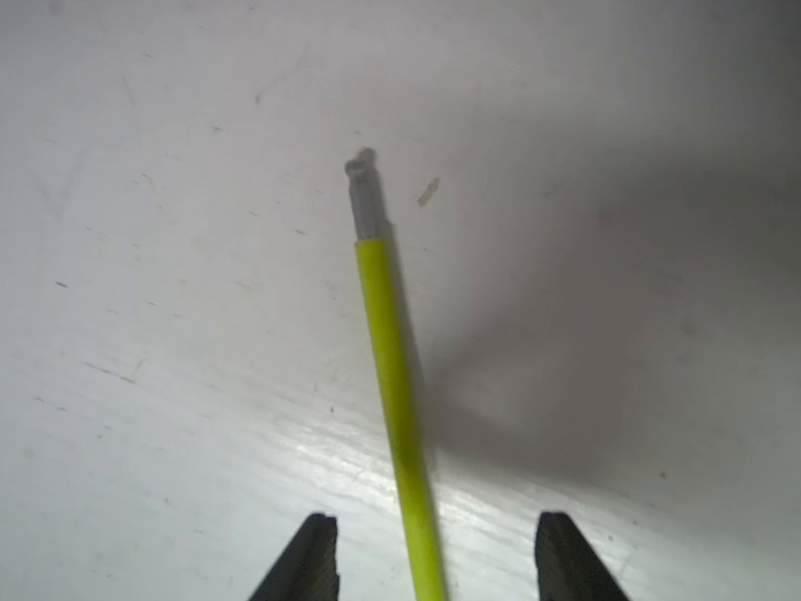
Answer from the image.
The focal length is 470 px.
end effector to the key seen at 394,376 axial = 33 mm
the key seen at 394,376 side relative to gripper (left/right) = Left
